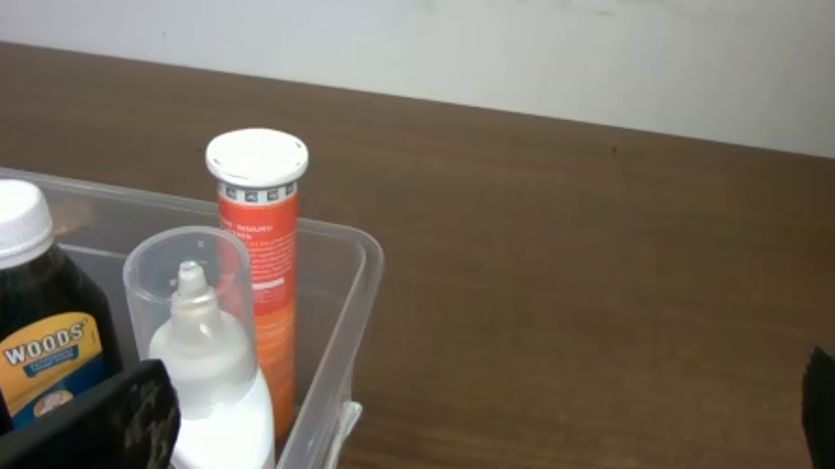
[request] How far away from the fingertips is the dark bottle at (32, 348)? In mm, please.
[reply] 212
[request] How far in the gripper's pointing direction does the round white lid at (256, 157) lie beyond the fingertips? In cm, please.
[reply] 12.2
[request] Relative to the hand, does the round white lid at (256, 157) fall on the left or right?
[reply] left
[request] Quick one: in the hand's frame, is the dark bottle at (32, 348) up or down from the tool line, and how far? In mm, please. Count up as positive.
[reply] -83
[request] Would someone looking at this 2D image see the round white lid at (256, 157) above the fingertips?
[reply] yes
